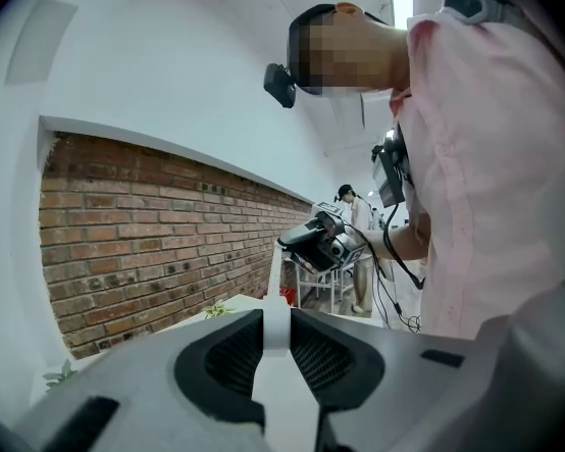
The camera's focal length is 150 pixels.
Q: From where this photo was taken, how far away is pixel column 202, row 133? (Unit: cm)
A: Pixel column 202, row 133 sits about 60.1 cm away.
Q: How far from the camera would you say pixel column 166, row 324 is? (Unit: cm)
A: Its depth is about 49.4 cm.
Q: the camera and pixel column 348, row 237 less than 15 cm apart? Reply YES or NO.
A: NO.
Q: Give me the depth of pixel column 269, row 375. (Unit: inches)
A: About 9.3 in from the camera.
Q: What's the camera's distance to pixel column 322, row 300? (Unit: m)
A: 2.080 m.
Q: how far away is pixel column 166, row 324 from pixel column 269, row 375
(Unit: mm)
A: Approximately 565 mm.
